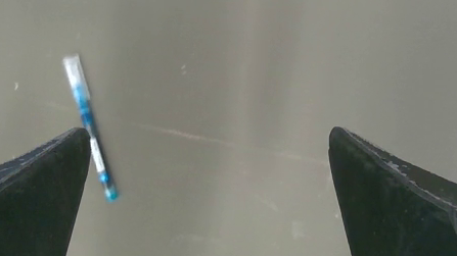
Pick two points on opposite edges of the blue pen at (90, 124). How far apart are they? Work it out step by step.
Real span ~ 14.3 cm
Edges: (70, 56), (113, 200)
Span in the image = sqrt((113 - 70)**2 + (200 - 56)**2) = 150 px
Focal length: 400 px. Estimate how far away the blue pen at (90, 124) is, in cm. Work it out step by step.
Distance from the camera = focal length * real span / span in the image = 400 * 14.3 / 150 = 38.1 cm
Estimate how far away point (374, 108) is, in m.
0.350
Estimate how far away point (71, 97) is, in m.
0.385
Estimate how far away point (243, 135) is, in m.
0.363
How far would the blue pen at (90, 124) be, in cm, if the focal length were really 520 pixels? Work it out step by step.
Distance from the camera = focal length * real span / span in the image = 520 * 14.3 / 150 = 49.6 cm
